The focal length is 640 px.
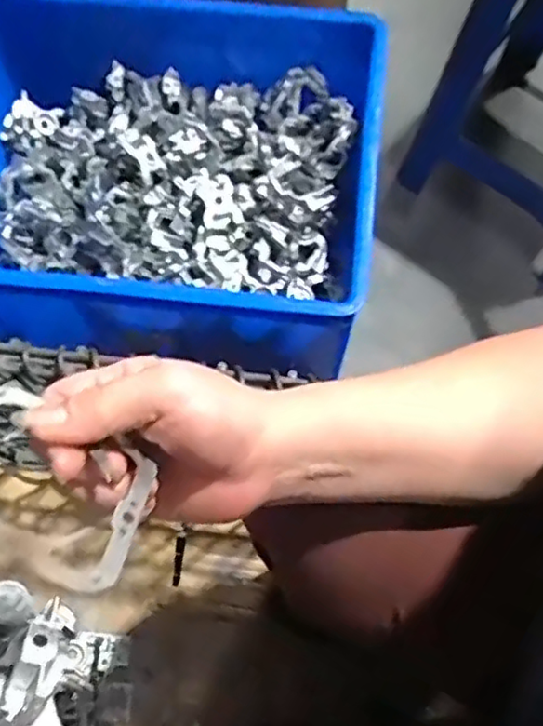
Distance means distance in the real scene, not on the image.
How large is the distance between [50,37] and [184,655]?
2.579ft

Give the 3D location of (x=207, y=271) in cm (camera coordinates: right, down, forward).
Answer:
(-7.5, -10.5, 77.2)

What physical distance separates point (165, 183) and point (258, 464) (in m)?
0.654

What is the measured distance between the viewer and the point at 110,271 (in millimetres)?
815

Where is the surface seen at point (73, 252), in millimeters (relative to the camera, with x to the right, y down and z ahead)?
(-255, -139, 854)

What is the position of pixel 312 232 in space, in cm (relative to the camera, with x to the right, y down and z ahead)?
(5.0, -15.6, 80.1)

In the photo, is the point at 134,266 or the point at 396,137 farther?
the point at 396,137

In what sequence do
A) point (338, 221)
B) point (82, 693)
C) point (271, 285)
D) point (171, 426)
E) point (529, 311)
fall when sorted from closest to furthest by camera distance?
1. point (171, 426)
2. point (82, 693)
3. point (271, 285)
4. point (338, 221)
5. point (529, 311)

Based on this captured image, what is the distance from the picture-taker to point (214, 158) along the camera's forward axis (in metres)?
0.878

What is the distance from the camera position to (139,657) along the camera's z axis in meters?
0.696

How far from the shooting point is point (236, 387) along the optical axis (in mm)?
289

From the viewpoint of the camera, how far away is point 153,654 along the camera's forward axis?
0.698m

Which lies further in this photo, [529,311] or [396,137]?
[396,137]

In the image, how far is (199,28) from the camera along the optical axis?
90.5 centimetres

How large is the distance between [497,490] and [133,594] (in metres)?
0.521

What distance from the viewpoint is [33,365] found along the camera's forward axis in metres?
0.451

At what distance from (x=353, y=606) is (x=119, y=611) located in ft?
1.403

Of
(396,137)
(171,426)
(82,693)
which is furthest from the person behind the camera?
(396,137)

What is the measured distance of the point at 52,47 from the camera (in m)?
0.886

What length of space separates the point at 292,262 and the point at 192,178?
0.571ft

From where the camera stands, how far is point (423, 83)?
1105mm

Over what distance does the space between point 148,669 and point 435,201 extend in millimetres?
783

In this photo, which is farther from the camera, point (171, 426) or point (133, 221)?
point (133, 221)
